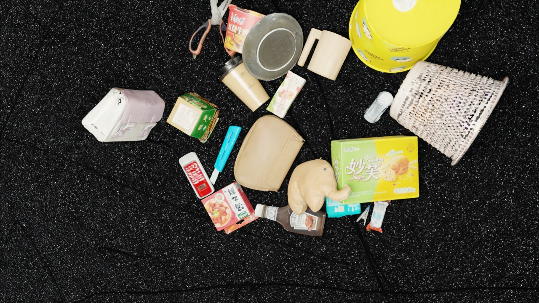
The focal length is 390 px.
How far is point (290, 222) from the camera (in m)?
1.058
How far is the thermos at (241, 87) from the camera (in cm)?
104.6
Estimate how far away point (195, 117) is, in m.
1.020
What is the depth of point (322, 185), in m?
0.938
